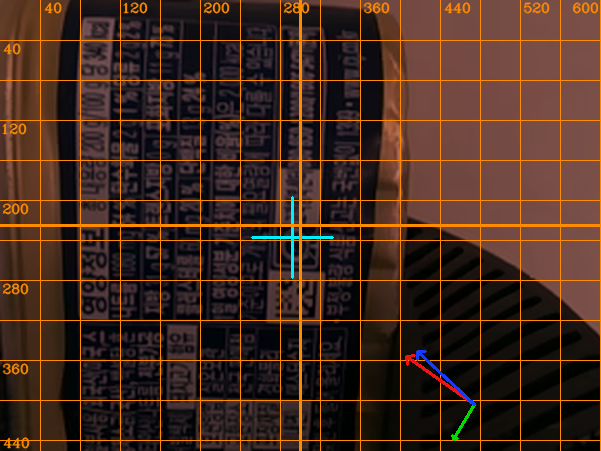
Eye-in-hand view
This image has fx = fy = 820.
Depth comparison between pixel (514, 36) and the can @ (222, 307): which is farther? Pixel (514, 36).
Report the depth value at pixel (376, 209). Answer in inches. ~3.9 inches.
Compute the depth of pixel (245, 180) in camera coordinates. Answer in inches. ~3.8 inches.
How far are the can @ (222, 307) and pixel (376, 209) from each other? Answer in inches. ~0.9 inches.
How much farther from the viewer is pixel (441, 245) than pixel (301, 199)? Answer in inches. ~1.0 inches.
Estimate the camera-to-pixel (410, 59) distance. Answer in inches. ~7.4 inches.
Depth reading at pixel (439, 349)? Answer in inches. ~4.0 inches.
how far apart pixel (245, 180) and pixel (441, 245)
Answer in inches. ~1.5 inches.
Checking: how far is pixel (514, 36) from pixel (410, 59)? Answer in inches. ~1.0 inches.
